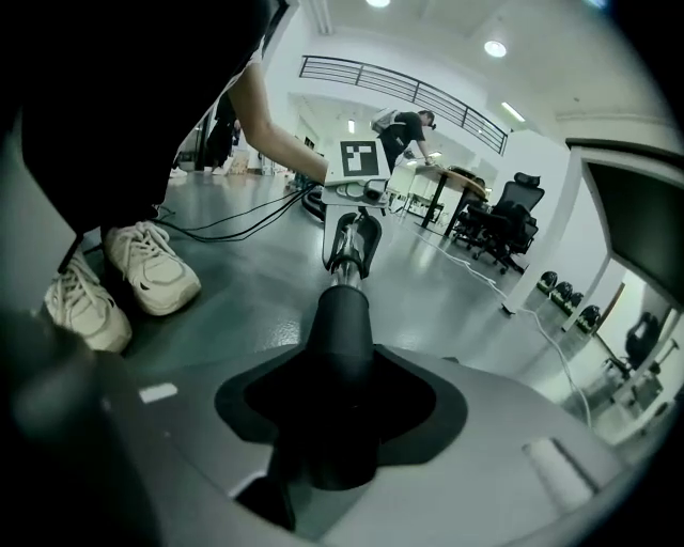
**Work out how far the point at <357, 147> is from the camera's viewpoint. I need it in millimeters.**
About 222 mm.

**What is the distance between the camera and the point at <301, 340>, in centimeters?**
About 21.0 cm.

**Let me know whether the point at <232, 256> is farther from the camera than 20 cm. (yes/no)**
Yes.

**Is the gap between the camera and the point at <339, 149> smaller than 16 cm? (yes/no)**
No.

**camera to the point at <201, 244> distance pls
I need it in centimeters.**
About 33.3 cm.

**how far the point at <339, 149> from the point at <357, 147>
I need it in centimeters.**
About 2.9 cm.

